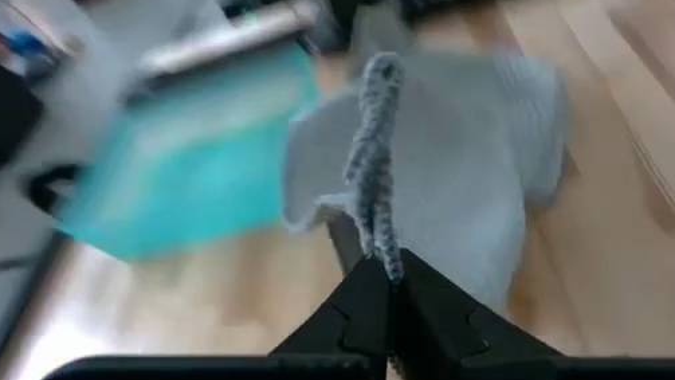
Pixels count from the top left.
depth at the surface at (x=207, y=241): 0.436 m
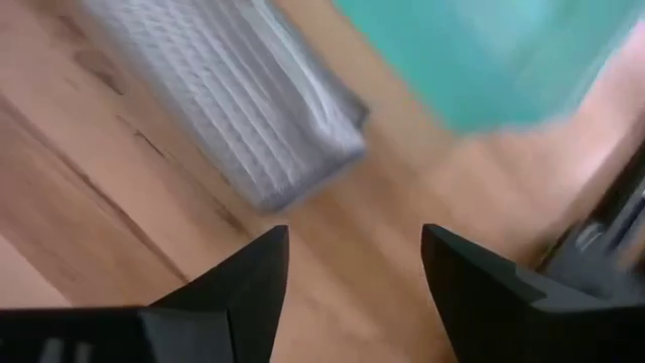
depth at the surface at (x=337, y=20): 0.205 m
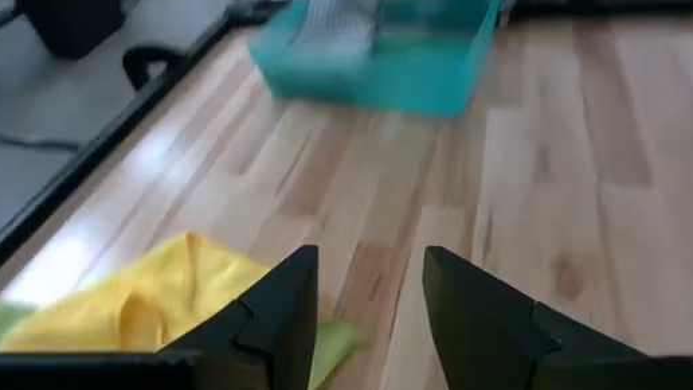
depth at the surface at (x=325, y=27): 0.572 m
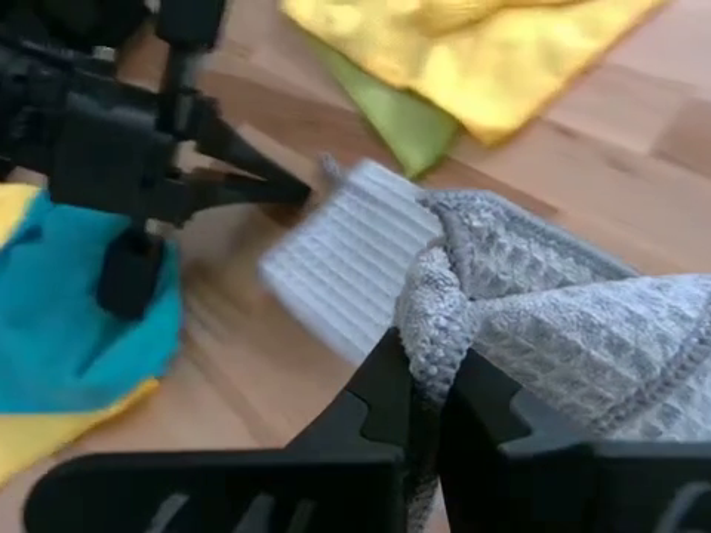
depth at the surface at (x=61, y=267): 0.300 m
